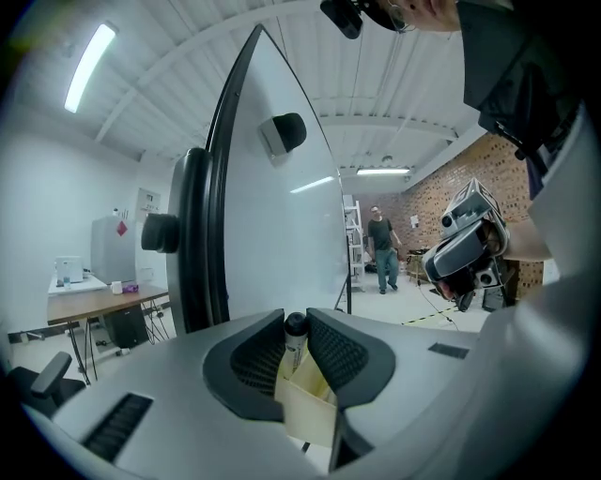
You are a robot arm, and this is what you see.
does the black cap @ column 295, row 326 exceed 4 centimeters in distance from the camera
Yes
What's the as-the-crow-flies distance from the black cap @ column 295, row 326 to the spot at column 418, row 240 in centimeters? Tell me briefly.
Around 437.0 centimeters.
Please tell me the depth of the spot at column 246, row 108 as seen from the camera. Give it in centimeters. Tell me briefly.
I'd say 14.0 centimeters.
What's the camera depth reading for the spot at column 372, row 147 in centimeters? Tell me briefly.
Maybe 239.4 centimeters.
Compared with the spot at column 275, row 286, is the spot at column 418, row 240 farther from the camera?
Yes
